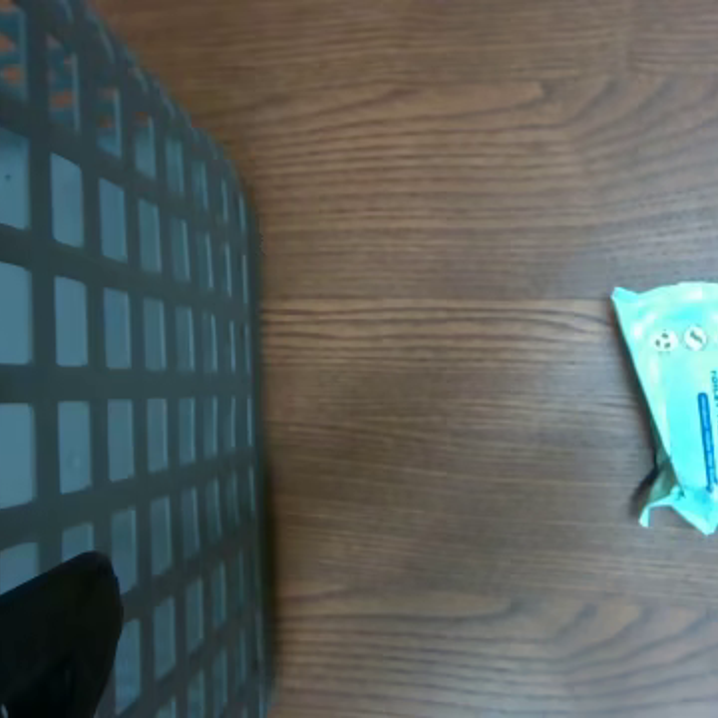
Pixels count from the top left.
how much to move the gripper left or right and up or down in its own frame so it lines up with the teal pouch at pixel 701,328 It's 125 millimeters to the right and 54 millimeters down.
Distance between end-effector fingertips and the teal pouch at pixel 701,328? That's about 262 millimeters.
